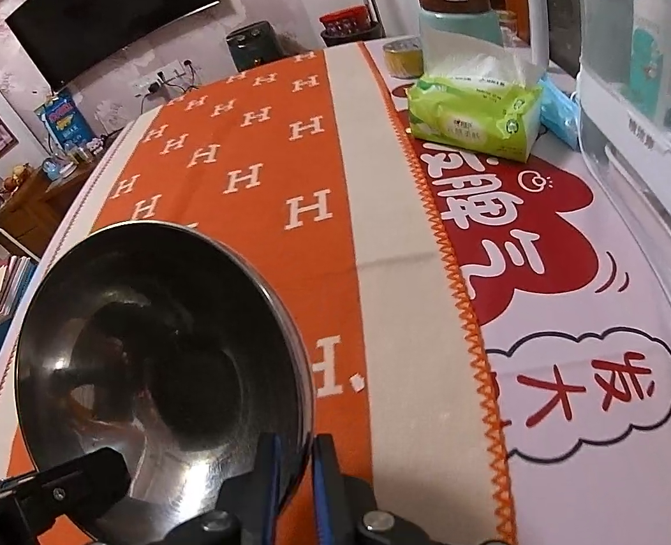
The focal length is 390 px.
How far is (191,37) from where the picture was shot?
5.481ft

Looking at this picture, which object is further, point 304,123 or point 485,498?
point 304,123

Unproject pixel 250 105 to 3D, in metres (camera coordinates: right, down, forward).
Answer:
(-0.132, -0.282, 0.597)

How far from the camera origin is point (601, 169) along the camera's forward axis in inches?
11.71

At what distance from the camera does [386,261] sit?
1.013 ft

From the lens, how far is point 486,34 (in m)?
0.378

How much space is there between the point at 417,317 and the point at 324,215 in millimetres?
143

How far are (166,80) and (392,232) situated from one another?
6.756 ft

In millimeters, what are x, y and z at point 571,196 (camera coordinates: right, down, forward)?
(221, -81, 316)

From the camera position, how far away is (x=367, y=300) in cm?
28.9

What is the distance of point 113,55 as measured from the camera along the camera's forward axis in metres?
1.654

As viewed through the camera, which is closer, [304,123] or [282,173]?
[282,173]

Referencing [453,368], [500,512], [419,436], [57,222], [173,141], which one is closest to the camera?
[500,512]

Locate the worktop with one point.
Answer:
(611,510)

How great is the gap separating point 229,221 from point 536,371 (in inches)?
12.43

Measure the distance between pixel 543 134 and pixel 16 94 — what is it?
266.0cm

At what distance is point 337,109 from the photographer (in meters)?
0.506

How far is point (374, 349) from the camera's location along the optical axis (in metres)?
0.261
